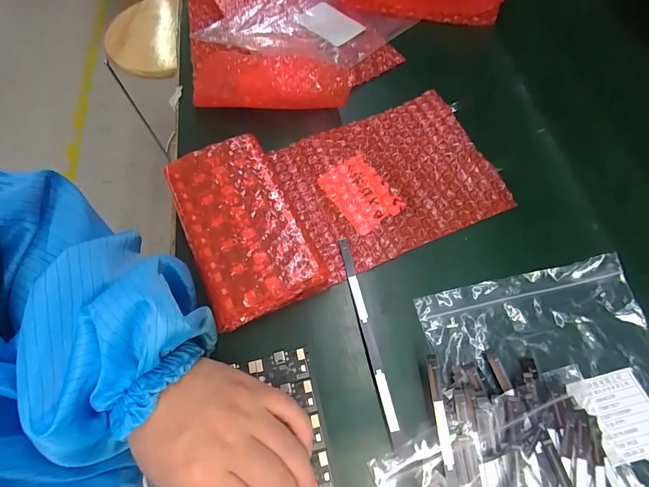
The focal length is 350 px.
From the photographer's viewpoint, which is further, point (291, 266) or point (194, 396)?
point (291, 266)

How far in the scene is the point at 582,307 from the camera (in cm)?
26.1

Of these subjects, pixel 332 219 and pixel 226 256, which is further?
pixel 332 219

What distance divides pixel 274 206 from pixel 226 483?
0.181m

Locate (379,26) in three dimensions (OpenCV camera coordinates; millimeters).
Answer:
(64, -252, 405)

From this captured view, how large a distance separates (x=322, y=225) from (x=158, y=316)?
149mm

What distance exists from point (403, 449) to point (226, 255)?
175mm

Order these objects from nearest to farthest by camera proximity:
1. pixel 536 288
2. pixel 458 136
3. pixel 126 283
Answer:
pixel 126 283 < pixel 536 288 < pixel 458 136

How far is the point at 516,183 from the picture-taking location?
30.5 cm

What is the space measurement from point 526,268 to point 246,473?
0.244 m

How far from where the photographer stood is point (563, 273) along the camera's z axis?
27.1cm

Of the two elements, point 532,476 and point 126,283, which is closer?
point 126,283

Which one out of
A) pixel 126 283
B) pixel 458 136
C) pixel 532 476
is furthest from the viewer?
pixel 458 136

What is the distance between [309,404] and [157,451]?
95 millimetres

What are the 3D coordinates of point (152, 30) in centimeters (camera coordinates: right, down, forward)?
(-44.4, -54.9, 90.2)

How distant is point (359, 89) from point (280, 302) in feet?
0.813

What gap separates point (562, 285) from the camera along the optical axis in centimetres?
26.9

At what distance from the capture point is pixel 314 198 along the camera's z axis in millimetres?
310

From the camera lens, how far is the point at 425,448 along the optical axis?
0.697ft

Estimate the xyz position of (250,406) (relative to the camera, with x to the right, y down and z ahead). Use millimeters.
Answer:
(-45, 99, 212)

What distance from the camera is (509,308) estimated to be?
26.3 cm

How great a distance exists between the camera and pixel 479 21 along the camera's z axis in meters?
0.397

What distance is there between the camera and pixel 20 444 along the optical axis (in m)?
0.176
